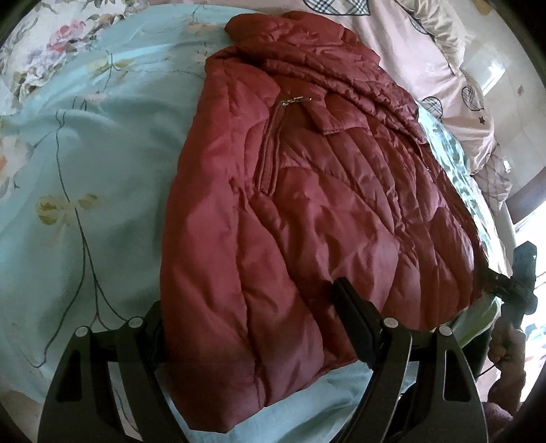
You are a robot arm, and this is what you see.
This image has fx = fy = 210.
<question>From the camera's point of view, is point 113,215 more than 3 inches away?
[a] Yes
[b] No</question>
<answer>[a]</answer>
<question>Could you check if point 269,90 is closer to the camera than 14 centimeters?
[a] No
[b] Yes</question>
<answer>[a]</answer>
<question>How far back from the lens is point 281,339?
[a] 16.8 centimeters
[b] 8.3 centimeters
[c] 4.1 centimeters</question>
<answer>[b]</answer>
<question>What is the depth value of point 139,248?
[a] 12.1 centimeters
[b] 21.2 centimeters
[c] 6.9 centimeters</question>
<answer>[a]</answer>
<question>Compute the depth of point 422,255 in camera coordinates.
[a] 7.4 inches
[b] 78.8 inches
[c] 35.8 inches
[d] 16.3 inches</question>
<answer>[a]</answer>
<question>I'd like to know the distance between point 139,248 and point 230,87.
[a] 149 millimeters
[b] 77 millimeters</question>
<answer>[a]</answer>
